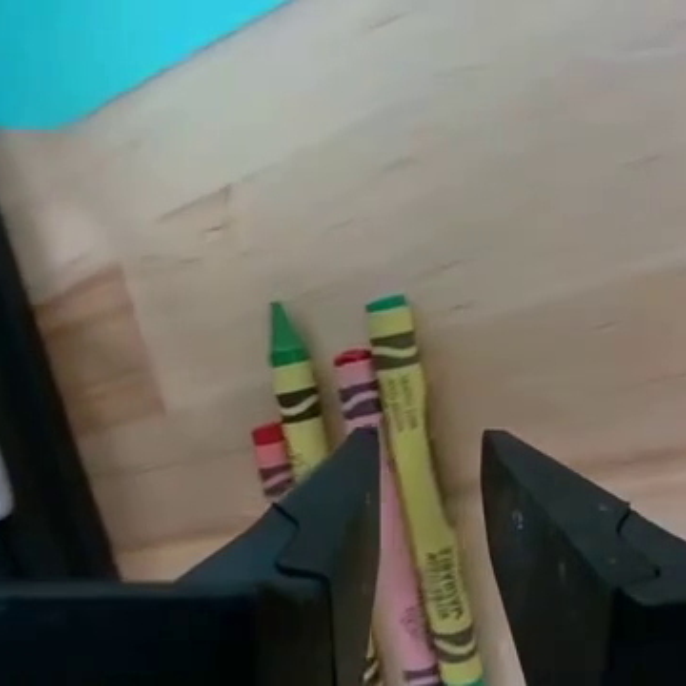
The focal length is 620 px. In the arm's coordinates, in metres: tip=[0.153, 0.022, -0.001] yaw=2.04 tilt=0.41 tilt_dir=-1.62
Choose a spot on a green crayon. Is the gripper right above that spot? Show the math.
Green crayon: pixel (286, 382)
Going straight down, the gripper lands at: (454, 433)
Error right in the image ≈ -0.035 m
Error up in the image ≈ 0.009 m
Image right, in the arm's axes = (cos(yaw), sin(yaw)) = (cos(2.04), sin(2.04)) = (-0.452, 0.892)
Image up, in the arm's axes = (-sin(yaw), cos(yaw)) = (-0.892, -0.452)
Move = error right · image right + error up · image up = -0.035 · (-0.452, 0.892) + 0.009 · (-0.892, -0.452) = (0.008, -0.035) m
New position = tip + move = (0.153, 0.022) + (0.008, -0.035) = (0.161, -0.013) m
Length of the move = √(0.008² + (-0.035)²) = 0.036 m
Lined up (within 0.02 m)? 0.036 ≥ 0.02, so no
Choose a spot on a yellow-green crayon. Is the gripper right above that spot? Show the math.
Yellow-green crayon: pixel (406, 429)
Going straight down, the gripper lands at: (454, 433)
Error right in the image ≈ -0.008 m
Error up in the image ≈ 0.001 m
Image right, in the arm's axes = (cos(yaw), sin(yaw)) = (cos(2.04), sin(2.04)) = (-0.452, 0.892)
Image up, in the arm's axes = (-sin(yaw), cos(yaw)) = (-0.892, -0.452)
Move = error right · image right + error up · image up = -0.008 · (-0.452, 0.892) + 0.001 · (-0.892, -0.452) = (0.003, -0.008) m
New position = tip + move = (0.153, 0.022) + (0.003, -0.008) = (0.156, 0.014) m
Length of the move = √(0.003² + (-0.008)²) = 0.009 m
Lined up (within 0.02 m)? 0.009 < 0.02, so yes
